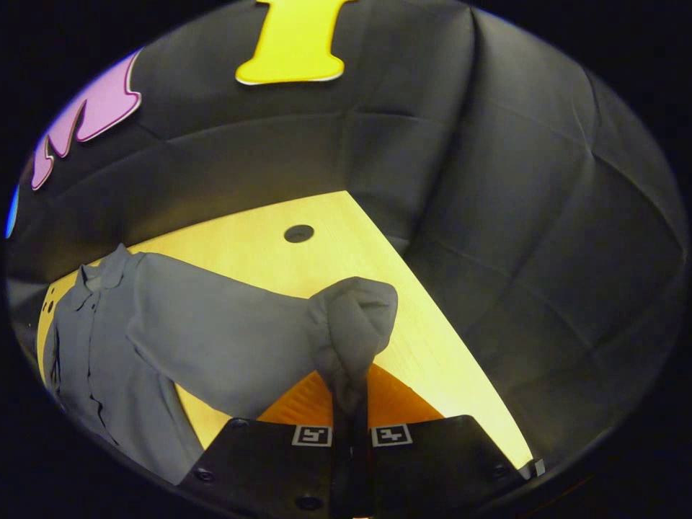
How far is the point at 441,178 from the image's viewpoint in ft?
1.435

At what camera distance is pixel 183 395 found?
6.61 inches

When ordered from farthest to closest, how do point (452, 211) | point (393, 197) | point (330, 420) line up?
point (393, 197) → point (452, 211) → point (330, 420)

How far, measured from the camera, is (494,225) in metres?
0.373

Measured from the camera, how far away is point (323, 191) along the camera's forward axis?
1.624 feet

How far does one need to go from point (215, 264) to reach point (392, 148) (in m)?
0.420

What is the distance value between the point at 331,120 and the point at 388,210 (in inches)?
10.71

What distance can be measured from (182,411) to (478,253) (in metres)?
0.561

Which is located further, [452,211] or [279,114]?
[452,211]

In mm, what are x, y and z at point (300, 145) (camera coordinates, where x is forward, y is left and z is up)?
(373, 82, 239)

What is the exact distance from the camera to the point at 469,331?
48.5 cm

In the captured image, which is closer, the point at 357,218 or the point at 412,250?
the point at 357,218

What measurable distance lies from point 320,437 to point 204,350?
0.681ft

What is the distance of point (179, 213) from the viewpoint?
384 millimetres

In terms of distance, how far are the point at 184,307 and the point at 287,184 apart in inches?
13.04

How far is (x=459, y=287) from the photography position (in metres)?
0.472

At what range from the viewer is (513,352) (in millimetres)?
397

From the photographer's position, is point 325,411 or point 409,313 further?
point 409,313

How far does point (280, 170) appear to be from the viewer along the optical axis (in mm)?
407

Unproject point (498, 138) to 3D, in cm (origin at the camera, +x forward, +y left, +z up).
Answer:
(30.2, -28.2, 25.8)

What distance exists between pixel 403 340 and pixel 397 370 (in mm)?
40

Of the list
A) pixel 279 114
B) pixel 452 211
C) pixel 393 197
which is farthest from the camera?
pixel 393 197

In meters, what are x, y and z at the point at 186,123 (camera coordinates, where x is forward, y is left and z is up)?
(0.236, 0.250, 0.246)
